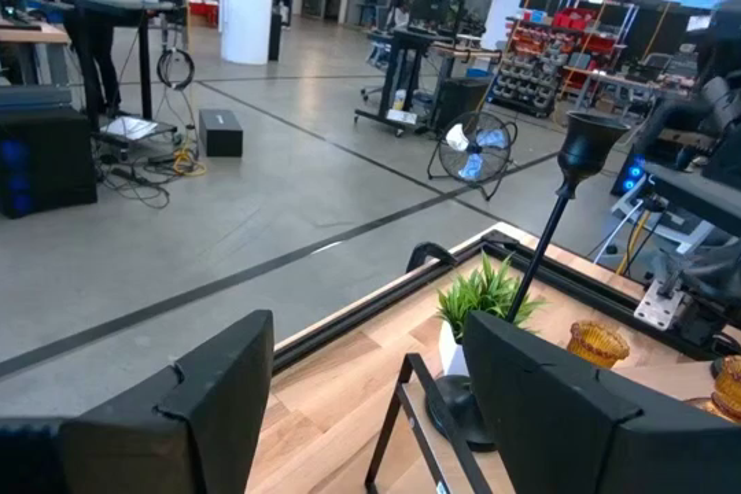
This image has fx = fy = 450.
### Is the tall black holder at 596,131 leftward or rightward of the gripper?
Right

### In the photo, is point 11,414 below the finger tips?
Yes

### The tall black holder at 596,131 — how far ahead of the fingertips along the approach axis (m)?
0.150 m

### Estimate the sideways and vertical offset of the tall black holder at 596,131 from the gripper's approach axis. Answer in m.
Right: 0.133 m and up: 0.036 m

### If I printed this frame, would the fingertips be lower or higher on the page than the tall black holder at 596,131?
Lower

